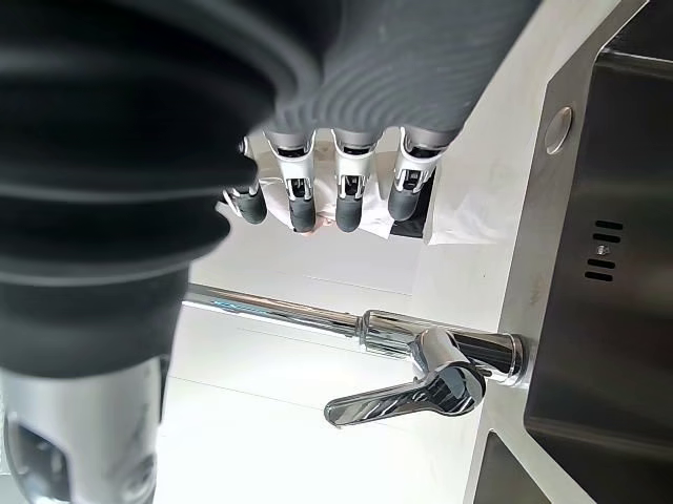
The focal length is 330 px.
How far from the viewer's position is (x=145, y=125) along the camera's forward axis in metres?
0.051

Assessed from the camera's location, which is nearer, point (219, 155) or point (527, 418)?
point (219, 155)

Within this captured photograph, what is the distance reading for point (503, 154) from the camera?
499 millimetres

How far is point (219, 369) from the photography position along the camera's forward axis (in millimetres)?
1446

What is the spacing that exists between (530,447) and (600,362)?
9.8 cm

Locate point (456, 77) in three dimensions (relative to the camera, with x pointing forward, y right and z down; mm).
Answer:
(74, 30, -42)

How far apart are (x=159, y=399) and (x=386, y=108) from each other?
8.7cm

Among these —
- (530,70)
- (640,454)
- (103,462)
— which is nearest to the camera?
(103,462)

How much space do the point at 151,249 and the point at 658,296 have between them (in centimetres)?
39.8

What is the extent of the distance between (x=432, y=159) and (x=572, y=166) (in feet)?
0.819

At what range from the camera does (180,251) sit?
6.1 centimetres

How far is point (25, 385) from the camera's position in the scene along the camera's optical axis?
59mm

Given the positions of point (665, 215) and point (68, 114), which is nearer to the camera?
point (68, 114)

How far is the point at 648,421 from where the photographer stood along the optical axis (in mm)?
281

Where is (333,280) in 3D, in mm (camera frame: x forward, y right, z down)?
(1498, 60, 58)

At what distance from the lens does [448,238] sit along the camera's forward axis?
2.192 feet

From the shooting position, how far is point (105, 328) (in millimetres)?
59

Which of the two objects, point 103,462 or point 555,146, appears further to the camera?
point 555,146

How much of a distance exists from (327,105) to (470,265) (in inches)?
20.82

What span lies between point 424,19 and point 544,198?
34.8 centimetres

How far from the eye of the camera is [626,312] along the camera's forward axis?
0.952 feet

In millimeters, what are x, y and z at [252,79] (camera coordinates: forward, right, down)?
(60, -12, -34)

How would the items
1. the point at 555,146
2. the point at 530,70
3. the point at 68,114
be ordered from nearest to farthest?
the point at 68,114 < the point at 555,146 < the point at 530,70
